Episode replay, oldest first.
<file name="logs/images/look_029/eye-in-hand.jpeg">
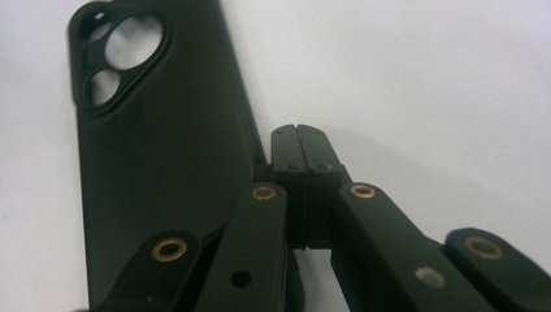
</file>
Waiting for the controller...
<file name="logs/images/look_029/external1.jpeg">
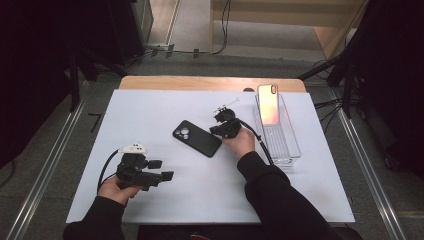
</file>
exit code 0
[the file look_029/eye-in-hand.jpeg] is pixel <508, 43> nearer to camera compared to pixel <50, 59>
Yes.
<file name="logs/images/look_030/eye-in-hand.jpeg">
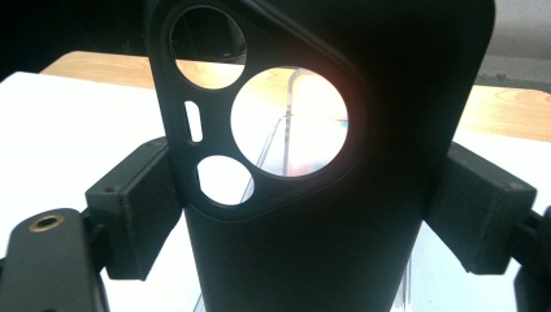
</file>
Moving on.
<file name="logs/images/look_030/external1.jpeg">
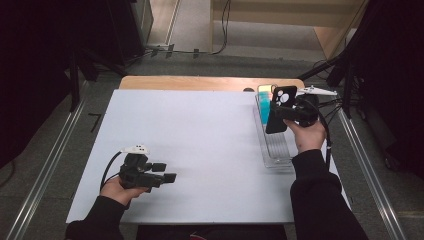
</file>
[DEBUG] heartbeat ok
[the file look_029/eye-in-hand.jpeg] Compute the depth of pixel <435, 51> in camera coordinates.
The camera is 11 centimetres from pixel <435, 51>.
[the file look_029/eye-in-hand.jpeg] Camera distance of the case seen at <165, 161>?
It's roughly 11 centimetres from the lens.
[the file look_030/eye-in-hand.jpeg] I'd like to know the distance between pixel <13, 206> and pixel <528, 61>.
Straight line: 167 centimetres.
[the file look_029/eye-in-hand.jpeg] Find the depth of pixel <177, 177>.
Depth: 10 centimetres.
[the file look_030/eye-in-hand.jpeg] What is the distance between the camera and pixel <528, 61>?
118 centimetres or so.
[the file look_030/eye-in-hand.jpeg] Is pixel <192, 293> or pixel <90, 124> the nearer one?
Pixel <192, 293> is closest.
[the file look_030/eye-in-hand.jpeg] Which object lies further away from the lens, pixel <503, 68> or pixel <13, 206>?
Pixel <503, 68> is further away.
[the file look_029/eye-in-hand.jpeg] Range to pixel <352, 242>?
Somewhere near 7 centimetres.
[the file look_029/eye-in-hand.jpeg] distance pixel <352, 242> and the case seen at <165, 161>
About 7 centimetres.
